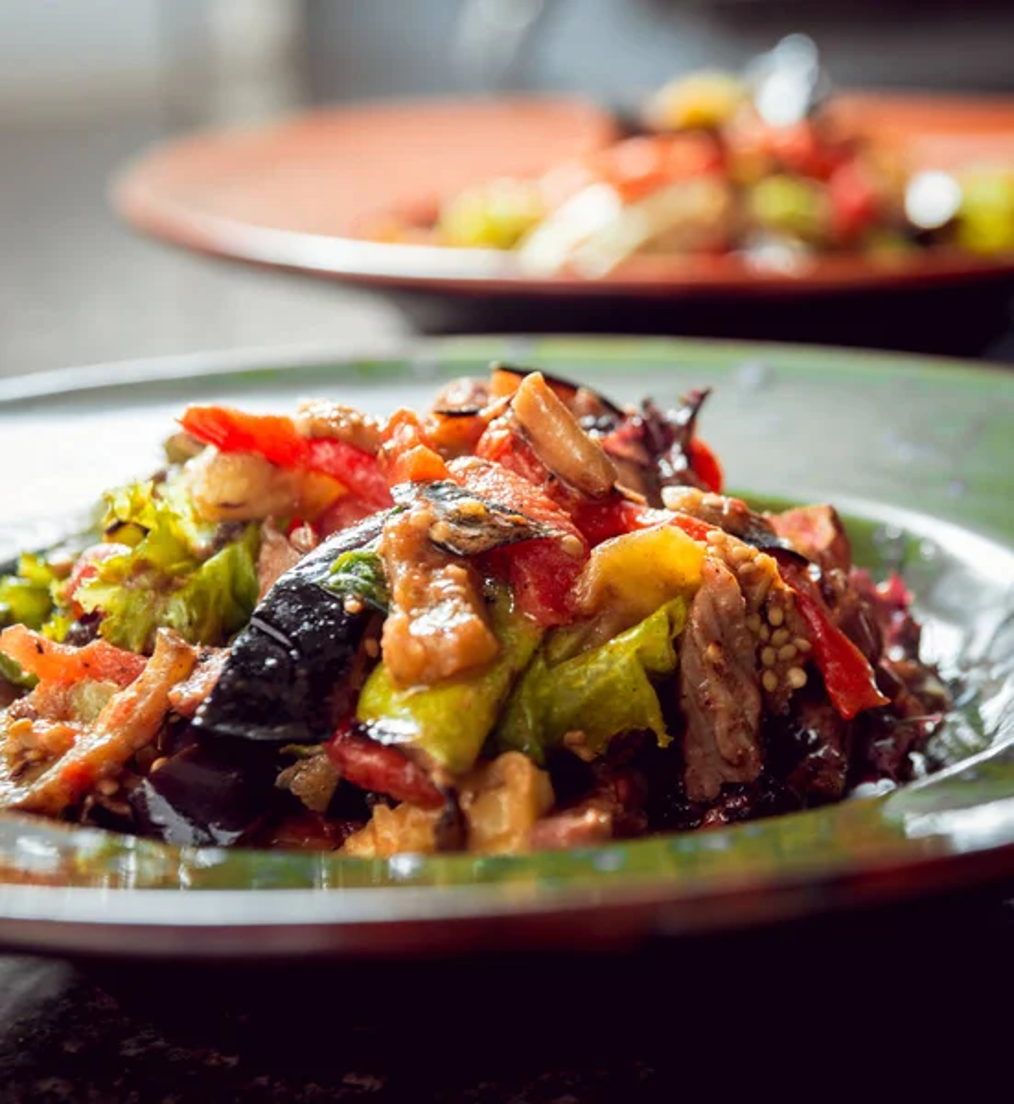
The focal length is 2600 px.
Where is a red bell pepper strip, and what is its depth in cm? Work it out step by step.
Position in the image: (288, 448)
Edges: (184, 413), (385, 483)
Apparent size = sqrt((385 - 184)^2 + (483 - 413)^2) = 213 px
True size: about 3.9 cm
Distance = focal length * true size / apparent size = 2600 * 3.9 / 213 = 47.6 cm
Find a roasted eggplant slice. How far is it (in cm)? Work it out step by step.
Position in the image: (293, 654)
Edges: (243, 738), (374, 514)
Apparent size = sqrt((374 - 243)^2 + (738 - 514)^2) = 259 px
True size: about 4.2 cm
Distance = focal length * true size / apparent size = 2600 * 4.2 / 259 = 42.2 cm
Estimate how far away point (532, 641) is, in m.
0.43
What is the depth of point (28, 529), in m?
0.56
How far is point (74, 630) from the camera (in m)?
0.48
